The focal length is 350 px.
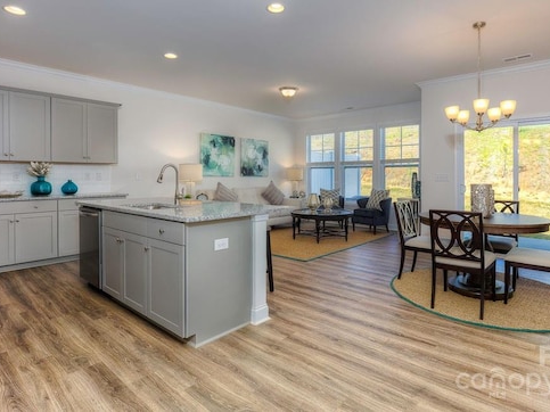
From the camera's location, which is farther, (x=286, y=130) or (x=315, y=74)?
(x=286, y=130)

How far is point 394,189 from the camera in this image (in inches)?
303

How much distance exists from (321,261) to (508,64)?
3.63 meters

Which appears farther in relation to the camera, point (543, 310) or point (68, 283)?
point (68, 283)

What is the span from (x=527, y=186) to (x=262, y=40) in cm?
405

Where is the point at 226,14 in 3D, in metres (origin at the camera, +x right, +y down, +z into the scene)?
(-0.45, -1.79, 3.33)

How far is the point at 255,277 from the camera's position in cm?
285

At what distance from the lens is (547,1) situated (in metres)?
2.94

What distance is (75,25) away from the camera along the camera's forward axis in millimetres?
3634

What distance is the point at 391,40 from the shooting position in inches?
152

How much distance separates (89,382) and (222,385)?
76 cm

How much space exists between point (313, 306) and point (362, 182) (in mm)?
5578

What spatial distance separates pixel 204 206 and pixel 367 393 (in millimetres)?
1978

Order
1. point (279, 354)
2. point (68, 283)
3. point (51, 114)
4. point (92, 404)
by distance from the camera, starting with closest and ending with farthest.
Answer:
point (92, 404)
point (279, 354)
point (68, 283)
point (51, 114)

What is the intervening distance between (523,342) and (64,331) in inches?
133

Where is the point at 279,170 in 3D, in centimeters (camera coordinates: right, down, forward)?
(13, -91, 897)

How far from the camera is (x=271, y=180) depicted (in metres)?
8.73

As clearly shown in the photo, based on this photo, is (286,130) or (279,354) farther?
(286,130)

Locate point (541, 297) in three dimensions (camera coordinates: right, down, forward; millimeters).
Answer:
(2550, 876, 3259)

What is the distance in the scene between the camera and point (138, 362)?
7.54 ft

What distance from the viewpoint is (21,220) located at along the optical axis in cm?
456

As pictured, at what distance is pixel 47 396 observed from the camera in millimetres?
1965

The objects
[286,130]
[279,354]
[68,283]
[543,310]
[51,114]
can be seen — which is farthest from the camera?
[286,130]
